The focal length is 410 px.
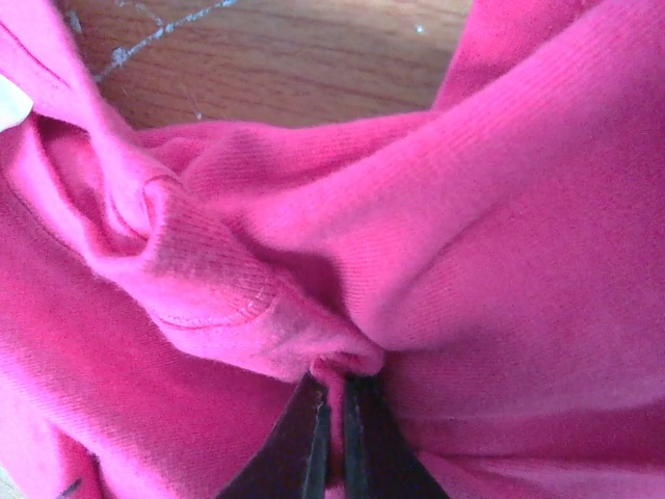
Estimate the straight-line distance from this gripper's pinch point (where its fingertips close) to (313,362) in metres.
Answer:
0.008

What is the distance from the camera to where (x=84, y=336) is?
12.3 centimetres

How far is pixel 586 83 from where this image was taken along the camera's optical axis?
7.3cm

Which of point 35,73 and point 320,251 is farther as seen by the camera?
point 35,73

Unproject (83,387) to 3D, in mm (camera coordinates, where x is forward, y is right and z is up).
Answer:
(115, -71, -40)

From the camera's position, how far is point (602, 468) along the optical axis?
100mm

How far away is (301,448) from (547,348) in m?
0.066

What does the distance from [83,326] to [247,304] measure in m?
0.062

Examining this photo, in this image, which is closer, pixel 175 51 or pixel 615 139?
pixel 615 139

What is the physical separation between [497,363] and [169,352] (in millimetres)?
92

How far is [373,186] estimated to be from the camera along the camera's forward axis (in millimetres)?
90

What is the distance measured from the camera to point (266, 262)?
105 millimetres

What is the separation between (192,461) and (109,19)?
5.01 inches

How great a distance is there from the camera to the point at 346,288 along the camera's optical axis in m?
0.102

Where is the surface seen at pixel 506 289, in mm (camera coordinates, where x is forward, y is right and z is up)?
(96, 41, -10)

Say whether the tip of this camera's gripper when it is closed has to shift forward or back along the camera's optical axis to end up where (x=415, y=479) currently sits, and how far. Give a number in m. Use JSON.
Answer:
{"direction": "back", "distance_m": 0.042}

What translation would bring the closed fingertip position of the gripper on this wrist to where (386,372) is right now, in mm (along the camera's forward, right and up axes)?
(5, 12, 2)

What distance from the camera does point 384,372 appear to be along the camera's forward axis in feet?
0.330

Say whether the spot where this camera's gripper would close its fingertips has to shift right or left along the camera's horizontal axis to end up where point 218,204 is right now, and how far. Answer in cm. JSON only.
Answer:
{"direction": "left", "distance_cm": 3.2}

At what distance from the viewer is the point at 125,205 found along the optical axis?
11.3 centimetres

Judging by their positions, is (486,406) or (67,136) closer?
(486,406)

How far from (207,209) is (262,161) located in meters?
0.019

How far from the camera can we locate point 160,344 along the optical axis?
123 mm

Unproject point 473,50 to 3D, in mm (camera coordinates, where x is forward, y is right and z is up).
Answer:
(92, 32, 45)

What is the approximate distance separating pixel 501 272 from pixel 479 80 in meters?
0.046
